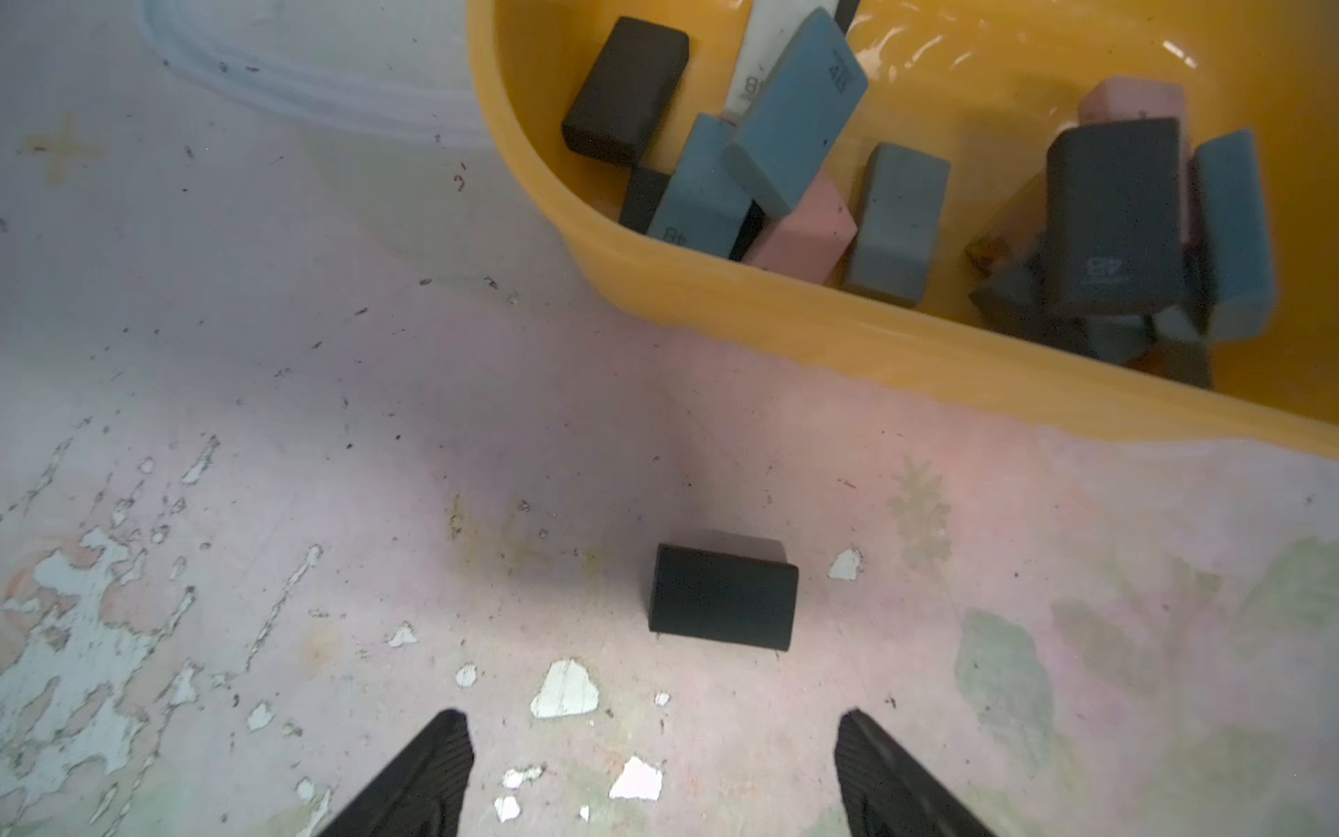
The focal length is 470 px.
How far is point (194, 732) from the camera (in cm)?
14.3
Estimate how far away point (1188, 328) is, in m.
0.132
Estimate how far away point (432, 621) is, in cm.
14.8
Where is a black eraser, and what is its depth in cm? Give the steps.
Location: (720, 608)
Opposite edges: (653, 586), (795, 608)
Span in the image = sqrt((795 - 653)**2 + (608 - 586)**2) = 144 px
Physical span ~ 4.4 cm
Depth = focal length * physical span / span in the image = 470 * 4.4 / 144 = 14.4 cm
